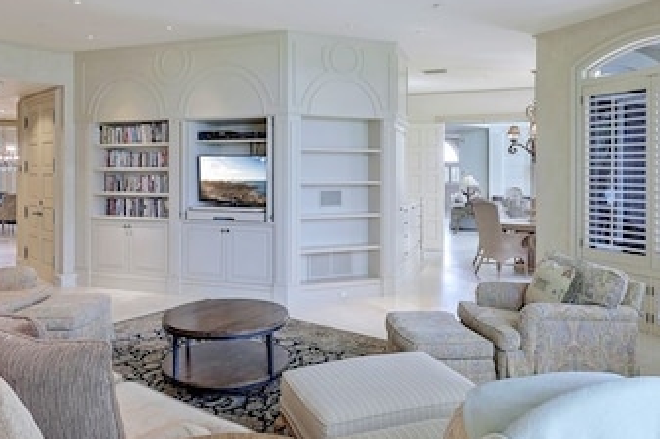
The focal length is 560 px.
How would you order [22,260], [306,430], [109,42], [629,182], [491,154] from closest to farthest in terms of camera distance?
[306,430] < [629,182] < [109,42] < [22,260] < [491,154]

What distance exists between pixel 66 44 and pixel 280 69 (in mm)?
2566

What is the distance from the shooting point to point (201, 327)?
358 cm

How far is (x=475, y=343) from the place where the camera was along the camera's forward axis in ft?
11.5

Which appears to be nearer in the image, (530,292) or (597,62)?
(530,292)

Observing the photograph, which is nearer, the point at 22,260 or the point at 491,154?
the point at 22,260

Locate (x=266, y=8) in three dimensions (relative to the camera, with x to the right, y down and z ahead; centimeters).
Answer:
(-58, -192, 494)

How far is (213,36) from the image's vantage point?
5960mm

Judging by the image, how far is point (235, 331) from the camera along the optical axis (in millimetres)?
3532

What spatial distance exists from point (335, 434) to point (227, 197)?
14.2ft

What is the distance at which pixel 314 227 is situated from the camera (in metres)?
6.32

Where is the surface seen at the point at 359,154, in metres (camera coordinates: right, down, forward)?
(0.34, -0.78, 6.59)

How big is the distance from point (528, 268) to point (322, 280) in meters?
3.66

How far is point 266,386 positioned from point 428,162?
22.7 ft

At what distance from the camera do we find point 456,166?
14.5 m

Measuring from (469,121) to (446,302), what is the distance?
4.44 meters

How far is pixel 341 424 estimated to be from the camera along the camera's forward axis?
2.29 meters

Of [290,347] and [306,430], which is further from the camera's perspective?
[290,347]

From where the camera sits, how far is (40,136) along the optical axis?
7.35 metres

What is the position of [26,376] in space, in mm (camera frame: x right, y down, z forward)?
(-889, 455, 1650)

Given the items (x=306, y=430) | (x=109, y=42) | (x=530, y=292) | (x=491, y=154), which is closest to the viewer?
(x=306, y=430)

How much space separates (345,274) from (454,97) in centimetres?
464

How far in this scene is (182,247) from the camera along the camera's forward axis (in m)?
6.36
